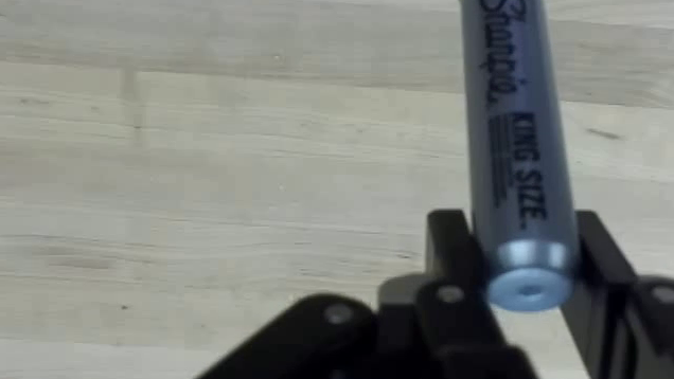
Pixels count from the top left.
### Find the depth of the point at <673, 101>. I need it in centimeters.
40.6 cm

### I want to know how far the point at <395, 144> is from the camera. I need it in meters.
0.421 m

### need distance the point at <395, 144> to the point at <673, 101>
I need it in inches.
5.9 in

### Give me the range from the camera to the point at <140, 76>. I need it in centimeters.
41.2 cm

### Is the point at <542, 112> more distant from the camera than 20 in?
no

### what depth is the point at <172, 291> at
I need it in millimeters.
460 mm

